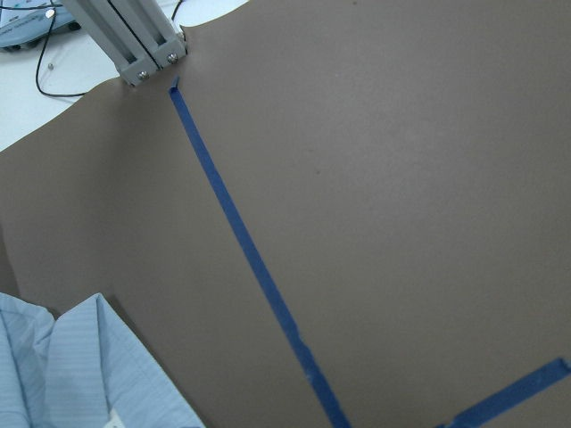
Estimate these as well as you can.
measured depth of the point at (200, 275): 0.310 meters.
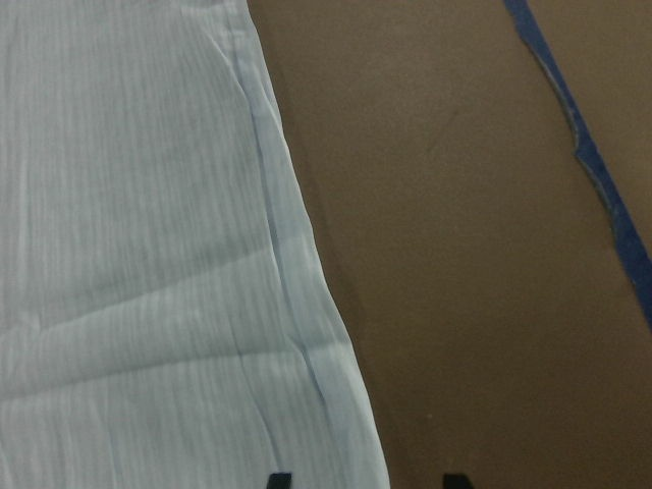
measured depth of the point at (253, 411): 0.175 meters.
